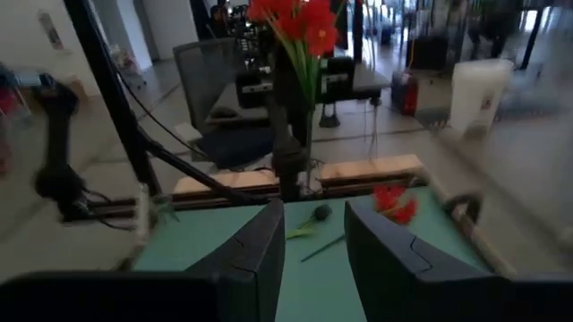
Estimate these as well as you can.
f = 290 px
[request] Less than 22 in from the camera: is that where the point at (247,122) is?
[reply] No
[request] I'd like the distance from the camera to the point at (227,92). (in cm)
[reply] 151.7 cm
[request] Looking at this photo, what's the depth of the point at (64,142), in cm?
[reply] 74.5 cm
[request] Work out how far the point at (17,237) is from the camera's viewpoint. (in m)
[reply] 2.047 m
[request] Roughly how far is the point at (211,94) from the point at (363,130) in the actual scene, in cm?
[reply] 177.3 cm
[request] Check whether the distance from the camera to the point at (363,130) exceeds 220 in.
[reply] No
